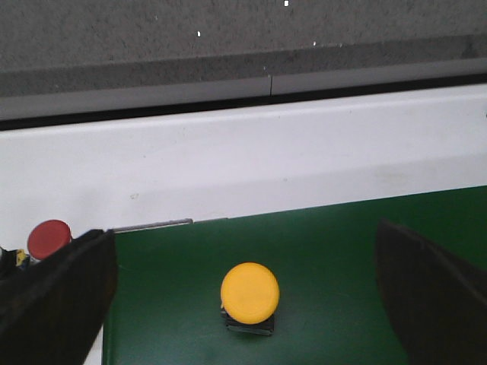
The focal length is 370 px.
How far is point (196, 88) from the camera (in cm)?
47.5
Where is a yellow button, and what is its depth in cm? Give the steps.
Location: (250, 292)
Endpoints: (228, 271), (271, 314)
Size in pixels = sqrt((271 - 228)^2 + (314 - 271)^2) = 61 px
Physical size ≈ 4.0 cm
Distance from the camera = focal length * physical size / size in pixels = 370 * 4.0 / 61 = 24.3 cm
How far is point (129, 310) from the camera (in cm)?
30.7
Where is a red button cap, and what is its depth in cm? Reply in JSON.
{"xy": [49, 238], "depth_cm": 33.3}
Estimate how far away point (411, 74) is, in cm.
49.9
